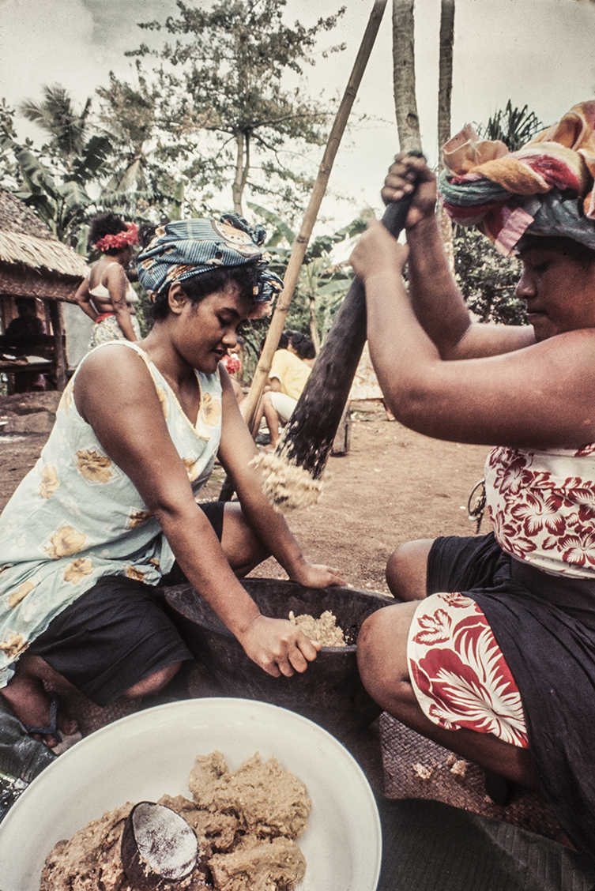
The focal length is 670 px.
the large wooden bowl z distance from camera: 1.24 m
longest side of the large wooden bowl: 0.46 m
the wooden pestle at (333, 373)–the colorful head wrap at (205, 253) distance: 0.35 m
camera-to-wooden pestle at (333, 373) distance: 1.25 m
